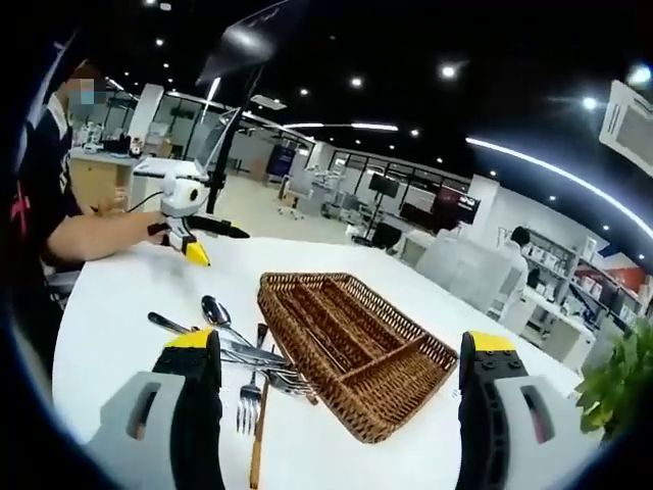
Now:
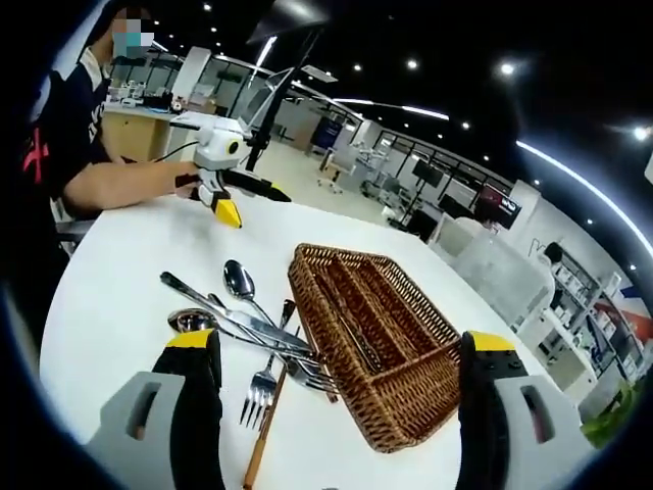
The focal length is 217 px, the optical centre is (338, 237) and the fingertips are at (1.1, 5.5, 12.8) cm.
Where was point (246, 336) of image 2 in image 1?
[228, 358]
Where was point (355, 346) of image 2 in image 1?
[326, 354]
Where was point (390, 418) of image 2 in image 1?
[367, 410]
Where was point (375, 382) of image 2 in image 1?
[348, 381]
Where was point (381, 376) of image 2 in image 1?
[350, 374]
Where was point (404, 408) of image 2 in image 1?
[383, 402]
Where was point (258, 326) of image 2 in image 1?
[238, 348]
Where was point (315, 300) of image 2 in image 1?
[283, 319]
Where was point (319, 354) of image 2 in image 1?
[295, 365]
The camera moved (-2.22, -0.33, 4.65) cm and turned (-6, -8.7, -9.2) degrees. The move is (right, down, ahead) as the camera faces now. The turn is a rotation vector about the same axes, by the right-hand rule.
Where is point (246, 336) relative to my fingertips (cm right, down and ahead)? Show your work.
Same point in image 1: (228, 358)
Lens distortion: too large to triangulate
Depth by eye ≈ 22.8 cm
Right of the camera ≈ -11.3 cm
Down from the camera ≈ 12.3 cm
Offset = (right, down, depth) − fingertips = (-11.3, 12.3, 22.8) − (1.1, 5.5, 12.8) = (-12.4, 6.8, 10.0) cm
Between the fingers? no
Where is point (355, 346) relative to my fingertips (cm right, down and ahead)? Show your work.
Same point in image 1: (326, 354)
Lens distortion: too large to triangulate
Depth by eye ≈ 28.8 cm
Right of the camera ≈ 2.6 cm
Down from the camera ≈ 16.1 cm
Offset = (right, down, depth) − fingertips = (2.6, 16.1, 28.8) − (1.1, 5.5, 12.8) = (1.5, 10.6, 16.0) cm
Between the fingers? no
